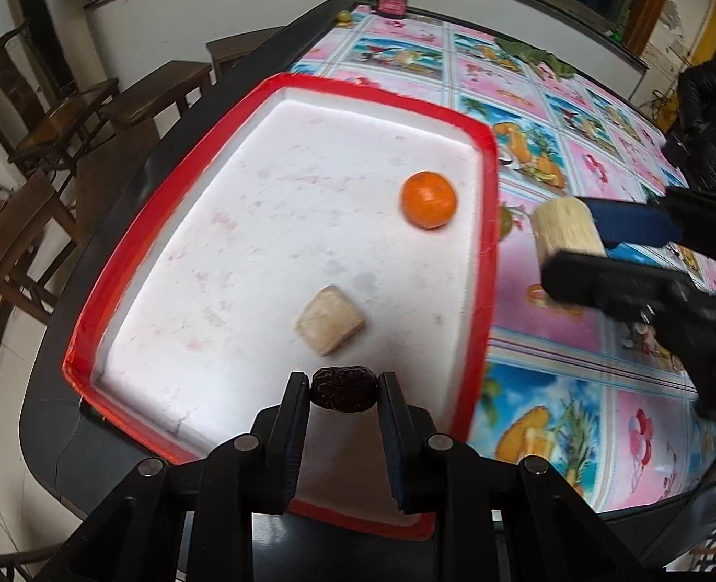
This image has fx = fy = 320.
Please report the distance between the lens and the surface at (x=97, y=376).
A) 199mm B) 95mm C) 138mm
C

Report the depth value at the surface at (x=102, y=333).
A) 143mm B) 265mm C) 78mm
A

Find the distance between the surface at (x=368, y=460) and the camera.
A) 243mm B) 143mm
B

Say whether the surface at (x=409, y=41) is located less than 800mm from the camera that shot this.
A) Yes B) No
A

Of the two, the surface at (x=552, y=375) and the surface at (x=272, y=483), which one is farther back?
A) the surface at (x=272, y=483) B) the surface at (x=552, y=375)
B

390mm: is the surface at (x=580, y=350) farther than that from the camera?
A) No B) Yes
A

